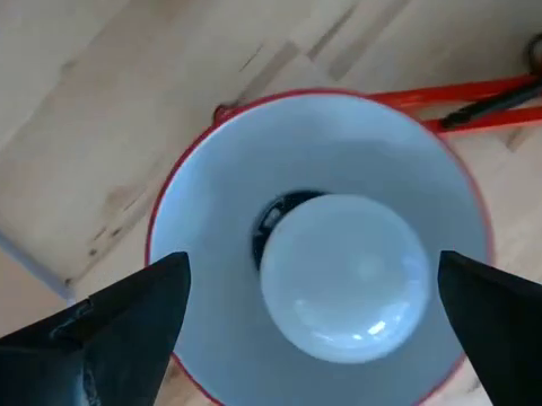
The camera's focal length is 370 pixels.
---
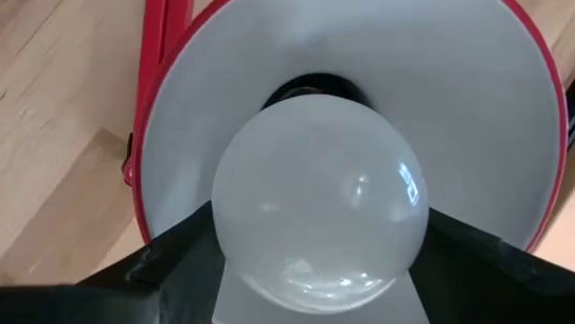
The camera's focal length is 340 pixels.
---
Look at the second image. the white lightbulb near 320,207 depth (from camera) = 3 inches
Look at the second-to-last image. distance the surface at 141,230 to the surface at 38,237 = 3 inches
